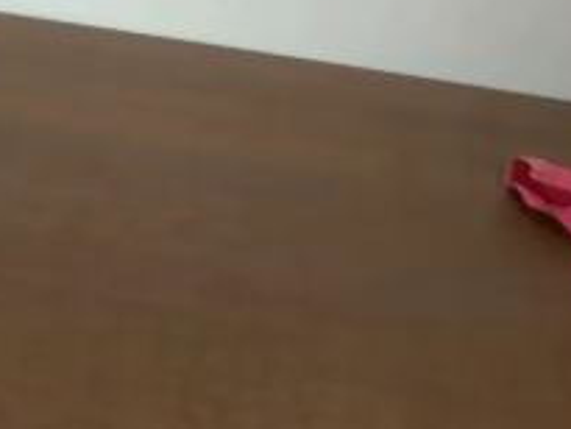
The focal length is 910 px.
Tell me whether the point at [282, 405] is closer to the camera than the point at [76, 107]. yes
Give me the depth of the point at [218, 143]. 0.504 metres
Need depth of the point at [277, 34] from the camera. 0.615 metres
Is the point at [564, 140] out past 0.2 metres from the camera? yes
